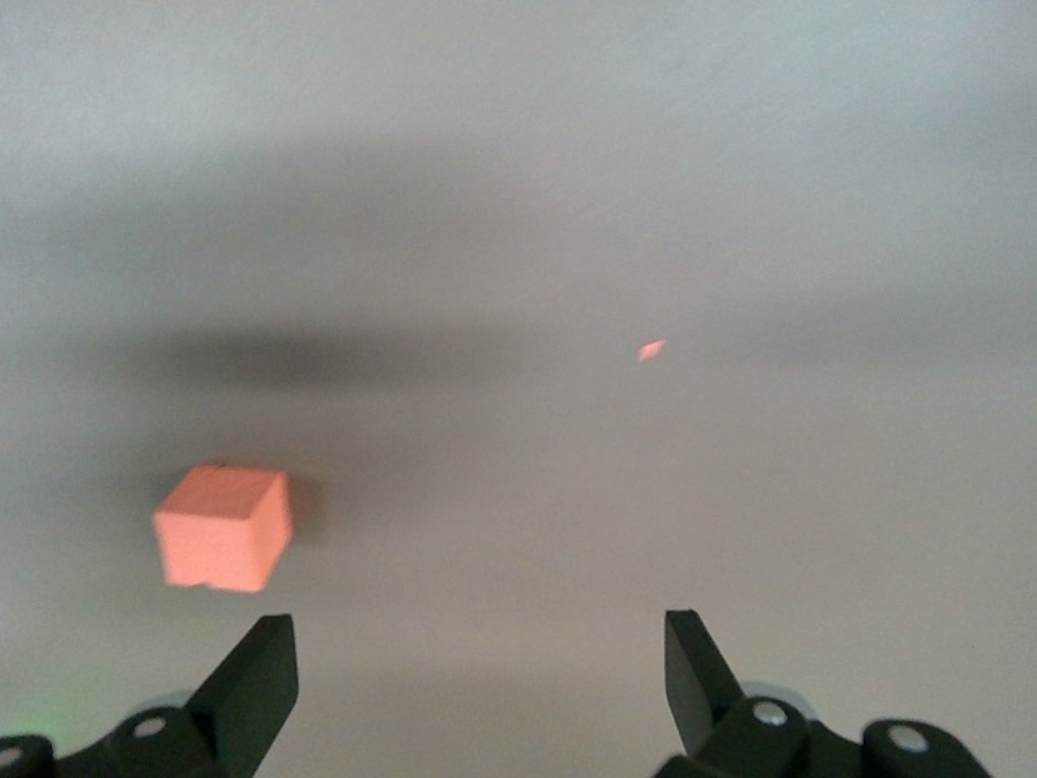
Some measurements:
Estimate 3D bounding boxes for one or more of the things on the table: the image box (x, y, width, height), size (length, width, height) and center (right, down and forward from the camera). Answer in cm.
1. orange cube: [154, 465, 138, 127]; [6.9, 6.2, 6.1]; [-20.4, 9.4, 44.2] cm

